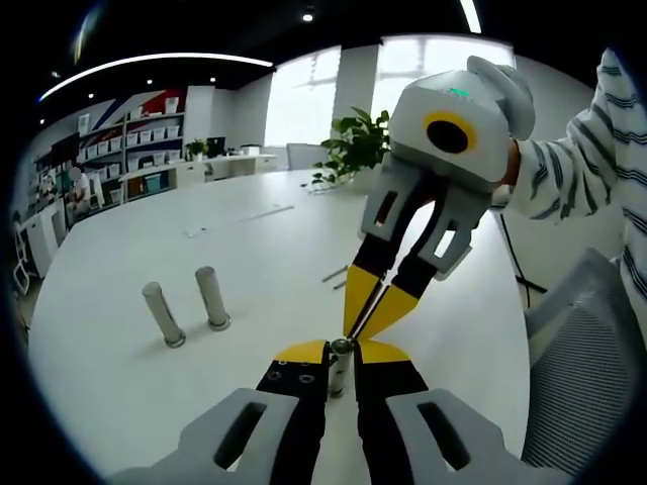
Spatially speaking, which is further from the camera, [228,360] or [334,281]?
[334,281]

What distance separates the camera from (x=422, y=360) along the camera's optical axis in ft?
0.577

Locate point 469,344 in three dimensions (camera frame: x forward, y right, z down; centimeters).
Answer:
(19.1, 14.9, 11.0)

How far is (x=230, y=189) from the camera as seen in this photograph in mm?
715

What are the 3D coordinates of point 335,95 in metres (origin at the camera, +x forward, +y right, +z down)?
(2.500, -0.042, -2.163)

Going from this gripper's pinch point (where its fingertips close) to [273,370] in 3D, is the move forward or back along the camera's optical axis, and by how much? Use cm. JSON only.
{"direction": "back", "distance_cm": 4.0}

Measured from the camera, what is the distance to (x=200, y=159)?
2483mm

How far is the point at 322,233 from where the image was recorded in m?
0.420

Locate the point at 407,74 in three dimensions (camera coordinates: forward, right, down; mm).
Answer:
(1875, 852, -2111)

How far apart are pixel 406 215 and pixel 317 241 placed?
259 mm

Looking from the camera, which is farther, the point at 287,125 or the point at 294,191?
the point at 287,125

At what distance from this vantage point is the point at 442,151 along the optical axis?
10.0cm

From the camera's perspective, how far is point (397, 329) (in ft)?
0.698

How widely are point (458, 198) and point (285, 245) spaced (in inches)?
11.59

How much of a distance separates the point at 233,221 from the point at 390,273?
347 millimetres

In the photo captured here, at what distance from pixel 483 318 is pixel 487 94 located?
0.266m

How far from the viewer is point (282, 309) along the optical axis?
0.223 metres

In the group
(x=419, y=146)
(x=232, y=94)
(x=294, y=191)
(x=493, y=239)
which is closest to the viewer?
(x=419, y=146)

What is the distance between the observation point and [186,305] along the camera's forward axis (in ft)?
0.647

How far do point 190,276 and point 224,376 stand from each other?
0.553ft

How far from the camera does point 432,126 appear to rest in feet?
0.295

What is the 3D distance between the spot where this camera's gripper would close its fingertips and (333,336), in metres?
0.088

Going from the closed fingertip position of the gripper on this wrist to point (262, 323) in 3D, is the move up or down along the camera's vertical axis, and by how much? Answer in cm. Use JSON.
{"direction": "down", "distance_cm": 2.0}

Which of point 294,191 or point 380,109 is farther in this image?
point 380,109

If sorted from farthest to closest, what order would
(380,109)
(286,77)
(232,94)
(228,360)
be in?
(232,94), (286,77), (380,109), (228,360)

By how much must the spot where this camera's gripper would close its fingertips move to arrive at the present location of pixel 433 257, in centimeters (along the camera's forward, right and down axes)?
(0.6, 5.5, -5.2)

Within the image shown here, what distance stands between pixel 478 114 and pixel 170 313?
0.849 ft
